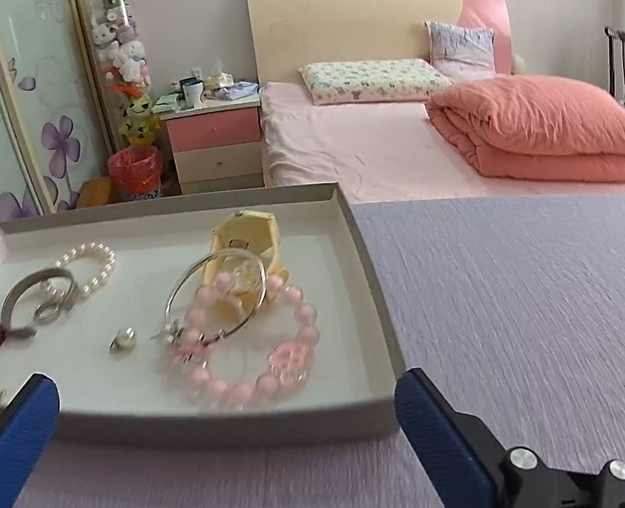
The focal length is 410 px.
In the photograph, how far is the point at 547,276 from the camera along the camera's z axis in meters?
0.280

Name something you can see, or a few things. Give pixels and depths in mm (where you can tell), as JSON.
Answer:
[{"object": "lilac tablecloth", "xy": [557, 325], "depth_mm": 238}, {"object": "thin metal bangle", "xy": [216, 299]}, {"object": "pearl bracelet", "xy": [91, 263]}, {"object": "shallow white tray", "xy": [370, 293], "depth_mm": 242}, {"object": "silver bangle", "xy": [19, 302]}, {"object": "pink bead bracelet", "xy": [262, 352]}]

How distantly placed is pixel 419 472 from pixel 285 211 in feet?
0.749

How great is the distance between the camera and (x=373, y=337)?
0.227 m

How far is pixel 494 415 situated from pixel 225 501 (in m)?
0.142

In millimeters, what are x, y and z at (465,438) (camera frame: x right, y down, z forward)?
(35, 39, 78)

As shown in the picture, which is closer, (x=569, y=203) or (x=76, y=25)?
(x=569, y=203)

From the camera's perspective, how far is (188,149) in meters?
1.824

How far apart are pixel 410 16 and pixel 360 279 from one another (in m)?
2.100

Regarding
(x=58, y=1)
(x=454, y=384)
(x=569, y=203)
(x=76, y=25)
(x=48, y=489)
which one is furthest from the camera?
(x=76, y=25)

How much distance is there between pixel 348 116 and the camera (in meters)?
1.504

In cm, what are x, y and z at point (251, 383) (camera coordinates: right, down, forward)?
(-3.0, 6.7, 19.9)

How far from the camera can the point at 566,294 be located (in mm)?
263

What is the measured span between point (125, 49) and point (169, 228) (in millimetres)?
1786

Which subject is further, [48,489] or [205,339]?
[205,339]

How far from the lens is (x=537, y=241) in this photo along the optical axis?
0.319 m

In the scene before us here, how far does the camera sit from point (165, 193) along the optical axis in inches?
78.93

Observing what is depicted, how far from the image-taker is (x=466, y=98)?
1156 mm
